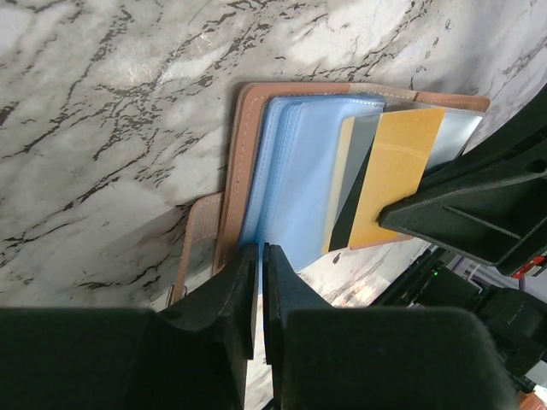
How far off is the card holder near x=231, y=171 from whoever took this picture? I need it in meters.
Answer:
0.123
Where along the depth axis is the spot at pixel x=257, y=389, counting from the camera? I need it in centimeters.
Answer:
26.7
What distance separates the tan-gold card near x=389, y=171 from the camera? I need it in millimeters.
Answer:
172
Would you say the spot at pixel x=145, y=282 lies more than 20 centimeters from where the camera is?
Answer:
no
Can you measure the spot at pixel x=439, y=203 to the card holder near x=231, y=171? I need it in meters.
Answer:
0.125
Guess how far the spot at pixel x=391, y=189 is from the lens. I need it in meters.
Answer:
0.181
